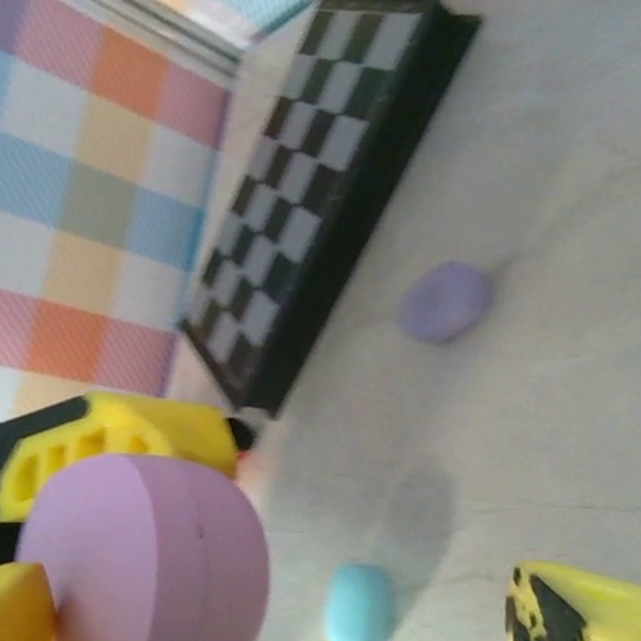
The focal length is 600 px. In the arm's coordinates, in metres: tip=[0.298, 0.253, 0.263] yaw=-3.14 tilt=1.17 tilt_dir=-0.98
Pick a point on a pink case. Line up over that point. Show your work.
Pink case: pixel (148, 544)
Where the gripper would land: (277, 593)
Offset right in the image ≈ -0.002 m
Offset up in the image ≈ 0.006 m
Image right, in the arm's axes = (cos(yaw), sin(yaw)) = (cos(-3.14), sin(-3.14)) = (-1.000, -0.002)
Image up, in the arm's axes = (-sin(yaw), cos(yaw)) = (0.002, -1.000)
Move = offset right × image right + offset up × image up = -0.002 × (-1.000, -0.002) + 0.006 × (0.002, -1.000) = (0.002, -0.006) m
Goal = tip + move = (0.298, 0.253) + (0.002, -0.006) = (0.300, 0.247) m
Length of the move = √(0.002² + (-0.006)²) = 0.006 m
Lined up already (within 0.02 m)? 0.006 < 0.02, so yes
